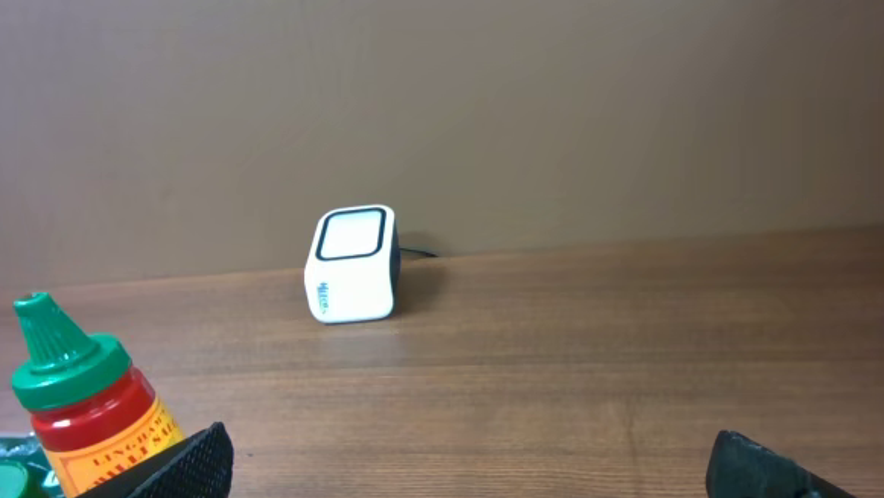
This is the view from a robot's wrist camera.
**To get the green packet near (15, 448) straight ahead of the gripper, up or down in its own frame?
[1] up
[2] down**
[2] down

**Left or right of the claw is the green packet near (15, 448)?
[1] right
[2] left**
[2] left

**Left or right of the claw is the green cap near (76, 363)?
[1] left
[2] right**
[1] left

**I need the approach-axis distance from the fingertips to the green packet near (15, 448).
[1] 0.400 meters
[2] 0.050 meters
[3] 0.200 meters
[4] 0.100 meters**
[3] 0.200 meters

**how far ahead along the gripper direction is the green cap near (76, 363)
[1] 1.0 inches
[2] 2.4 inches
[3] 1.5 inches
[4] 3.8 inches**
[4] 3.8 inches

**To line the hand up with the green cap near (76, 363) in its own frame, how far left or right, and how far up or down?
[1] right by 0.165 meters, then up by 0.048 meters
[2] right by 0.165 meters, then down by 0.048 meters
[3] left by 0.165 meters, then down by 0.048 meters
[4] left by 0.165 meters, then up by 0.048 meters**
[3] left by 0.165 meters, then down by 0.048 meters

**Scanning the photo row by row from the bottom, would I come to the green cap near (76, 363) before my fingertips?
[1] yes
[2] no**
[2] no

